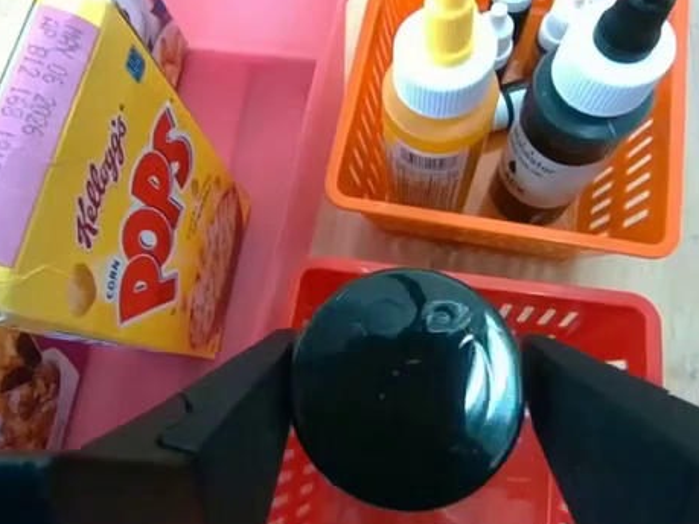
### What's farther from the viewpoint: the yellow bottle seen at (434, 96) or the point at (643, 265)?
The point at (643, 265).

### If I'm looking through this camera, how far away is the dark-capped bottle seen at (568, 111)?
13.8 centimeters.

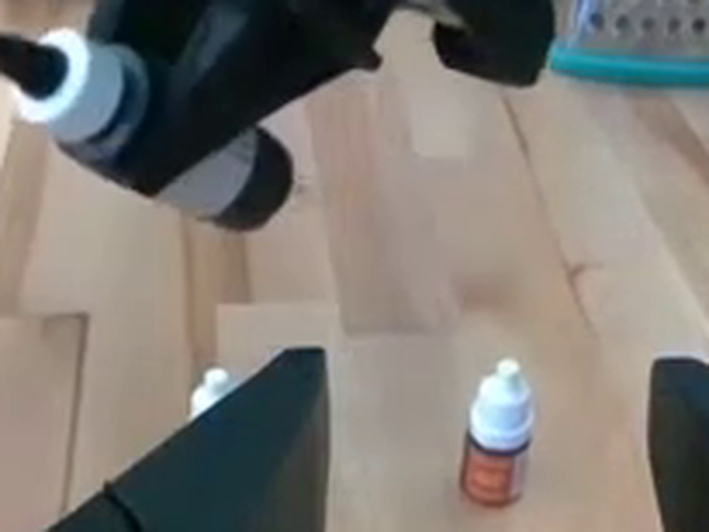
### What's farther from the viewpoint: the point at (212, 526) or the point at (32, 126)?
The point at (32, 126).

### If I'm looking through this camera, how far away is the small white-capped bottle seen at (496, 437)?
32.2 centimeters.

